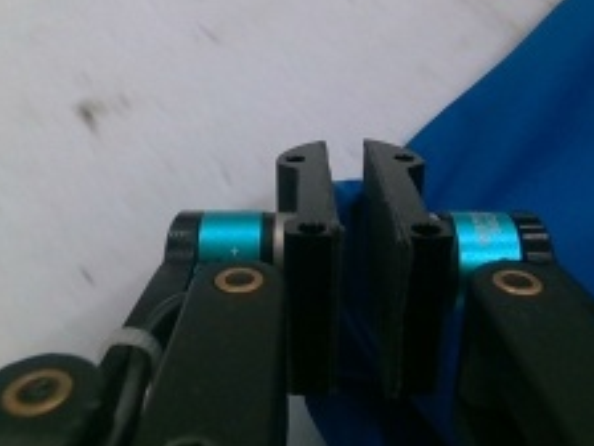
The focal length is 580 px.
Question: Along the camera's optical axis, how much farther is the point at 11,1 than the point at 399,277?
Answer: by 7.4 centimeters

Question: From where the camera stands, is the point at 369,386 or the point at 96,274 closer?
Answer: The point at 369,386 is the nearer one.

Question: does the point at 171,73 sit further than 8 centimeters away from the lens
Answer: yep

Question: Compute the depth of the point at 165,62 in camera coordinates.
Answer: Roughly 15.4 centimeters.

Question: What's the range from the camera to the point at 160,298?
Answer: Roughly 7.9 centimeters.

